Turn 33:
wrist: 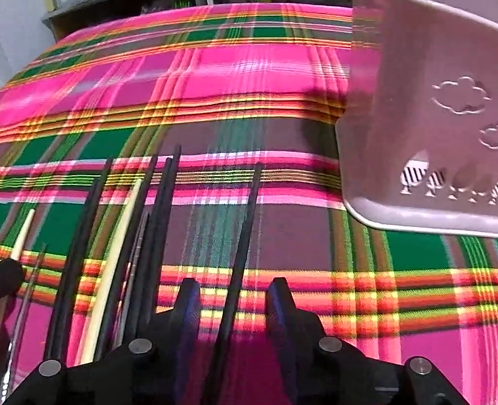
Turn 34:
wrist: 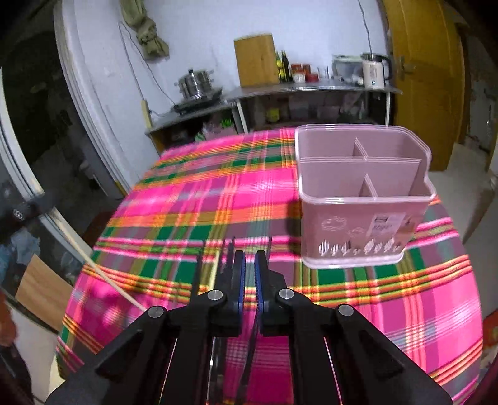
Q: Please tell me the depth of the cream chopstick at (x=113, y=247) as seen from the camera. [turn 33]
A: Close to 14.7 centimetres.
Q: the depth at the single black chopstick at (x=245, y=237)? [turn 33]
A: Close to 14.7 centimetres.
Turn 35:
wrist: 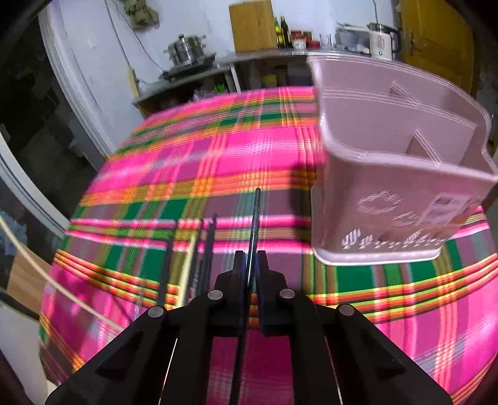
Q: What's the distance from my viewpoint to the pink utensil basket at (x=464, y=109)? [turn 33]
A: I'd estimate 9.1 centimetres.
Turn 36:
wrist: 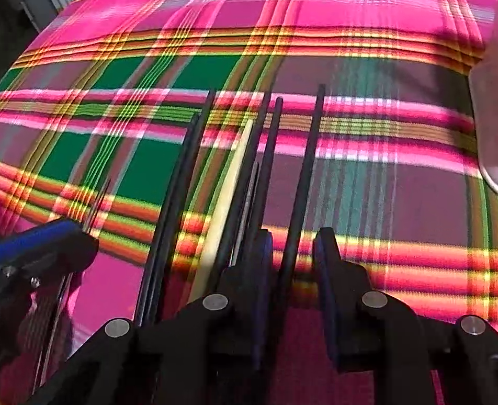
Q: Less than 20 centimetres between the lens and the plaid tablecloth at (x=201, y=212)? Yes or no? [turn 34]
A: no
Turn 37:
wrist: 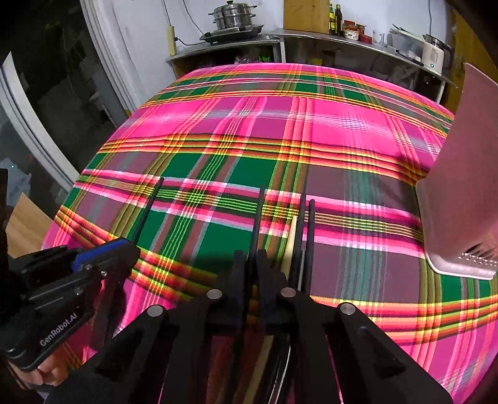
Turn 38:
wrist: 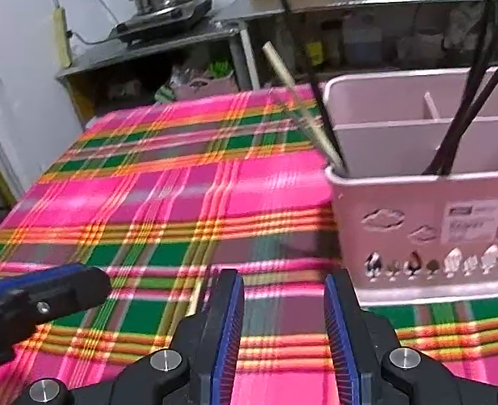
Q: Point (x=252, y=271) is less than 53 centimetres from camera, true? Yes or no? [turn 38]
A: yes
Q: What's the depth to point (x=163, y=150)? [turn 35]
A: 33.6 centimetres.
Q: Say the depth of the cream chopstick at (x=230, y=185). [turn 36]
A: About 14.9 centimetres from the camera.
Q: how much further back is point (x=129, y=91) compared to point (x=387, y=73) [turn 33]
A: Approximately 15.4 centimetres.
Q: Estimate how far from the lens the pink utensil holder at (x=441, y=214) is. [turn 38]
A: Around 22.9 centimetres.
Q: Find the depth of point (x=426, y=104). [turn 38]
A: 27.3 centimetres.
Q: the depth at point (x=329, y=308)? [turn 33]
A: Its depth is about 12.1 centimetres.
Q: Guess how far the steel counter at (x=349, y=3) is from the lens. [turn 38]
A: Maybe 112.3 centimetres.
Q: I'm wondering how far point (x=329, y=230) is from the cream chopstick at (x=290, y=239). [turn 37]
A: About 2.9 centimetres, straight-line.
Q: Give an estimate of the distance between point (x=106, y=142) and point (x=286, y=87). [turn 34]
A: Somewhere around 125.4 centimetres.
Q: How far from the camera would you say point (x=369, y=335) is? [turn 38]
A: Approximately 9.0 centimetres.
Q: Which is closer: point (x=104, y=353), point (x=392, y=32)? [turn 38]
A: Point (x=104, y=353), it seems.
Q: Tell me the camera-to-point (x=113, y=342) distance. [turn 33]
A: About 11.5 centimetres.
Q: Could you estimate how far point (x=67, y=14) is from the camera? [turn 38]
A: It's about 139.7 centimetres away.
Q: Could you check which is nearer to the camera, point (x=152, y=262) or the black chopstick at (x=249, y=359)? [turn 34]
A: The closer one is the black chopstick at (x=249, y=359).
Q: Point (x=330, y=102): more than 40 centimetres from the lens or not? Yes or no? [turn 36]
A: no
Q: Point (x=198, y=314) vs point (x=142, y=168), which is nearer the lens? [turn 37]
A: Point (x=198, y=314).
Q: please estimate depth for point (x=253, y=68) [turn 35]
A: The camera is 109.6 centimetres from point (x=253, y=68).
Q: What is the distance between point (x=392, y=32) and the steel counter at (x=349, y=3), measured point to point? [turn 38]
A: My estimate is 42.7 centimetres.
